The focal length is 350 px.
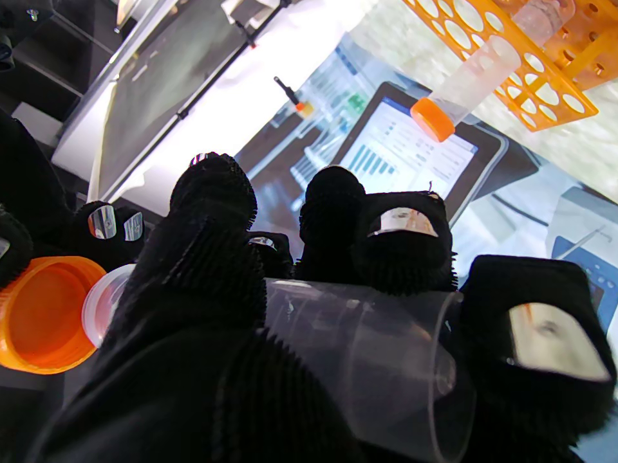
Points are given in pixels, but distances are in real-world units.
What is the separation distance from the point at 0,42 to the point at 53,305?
0.332 feet

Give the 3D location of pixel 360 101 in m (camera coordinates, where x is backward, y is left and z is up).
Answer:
(-0.976, -0.144, 0.362)

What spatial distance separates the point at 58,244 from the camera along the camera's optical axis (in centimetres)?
16.6

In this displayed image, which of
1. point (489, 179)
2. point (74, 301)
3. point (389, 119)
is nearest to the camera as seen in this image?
point (74, 301)

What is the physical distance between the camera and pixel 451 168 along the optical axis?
2.418 feet

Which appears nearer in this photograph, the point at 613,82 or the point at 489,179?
the point at 613,82

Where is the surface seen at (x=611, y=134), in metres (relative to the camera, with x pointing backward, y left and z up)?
(-0.315, -0.284, 0.090)

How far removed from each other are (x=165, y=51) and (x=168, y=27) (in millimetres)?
347

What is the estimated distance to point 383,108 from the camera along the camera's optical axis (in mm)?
919

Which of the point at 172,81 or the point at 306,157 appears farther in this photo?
the point at 172,81

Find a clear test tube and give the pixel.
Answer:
(363,348)

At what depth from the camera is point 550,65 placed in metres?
0.210

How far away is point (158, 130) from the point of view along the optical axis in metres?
1.463

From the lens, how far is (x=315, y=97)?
105.4cm

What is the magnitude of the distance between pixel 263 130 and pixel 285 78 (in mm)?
201

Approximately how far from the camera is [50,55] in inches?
133.87

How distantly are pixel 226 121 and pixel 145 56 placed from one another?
4.718 feet

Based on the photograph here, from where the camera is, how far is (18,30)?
0.443 feet
